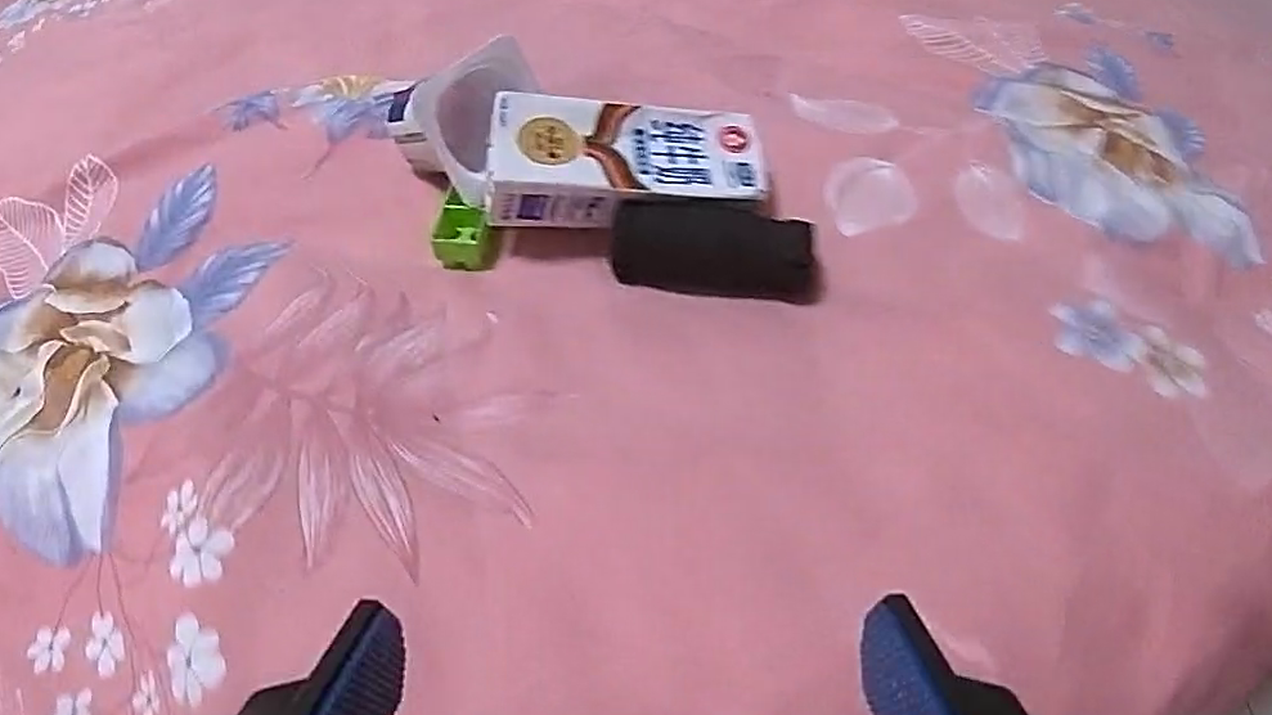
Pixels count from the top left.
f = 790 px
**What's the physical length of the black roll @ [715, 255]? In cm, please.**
~8.6 centimeters

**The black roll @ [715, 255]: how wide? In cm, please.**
~4.1 centimeters

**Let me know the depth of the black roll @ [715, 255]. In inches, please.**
~12.6 inches

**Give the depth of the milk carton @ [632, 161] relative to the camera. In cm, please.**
~32.6 centimeters

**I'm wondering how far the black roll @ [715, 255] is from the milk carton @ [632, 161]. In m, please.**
~0.055 meters

